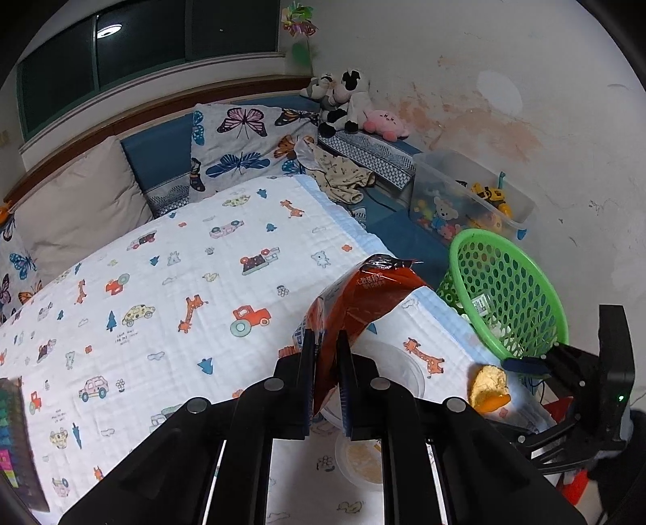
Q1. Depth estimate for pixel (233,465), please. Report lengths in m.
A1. Approx. 0.042 metres.

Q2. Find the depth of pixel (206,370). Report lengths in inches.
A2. Approx. 8.2 inches.

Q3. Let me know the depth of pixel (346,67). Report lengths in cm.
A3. Approx. 101.7 centimetres.

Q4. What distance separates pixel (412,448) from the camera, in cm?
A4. Approx. 4.7 centimetres.

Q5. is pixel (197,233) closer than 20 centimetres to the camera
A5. No.

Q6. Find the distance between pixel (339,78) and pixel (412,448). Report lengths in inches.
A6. Approx. 55.3 inches.

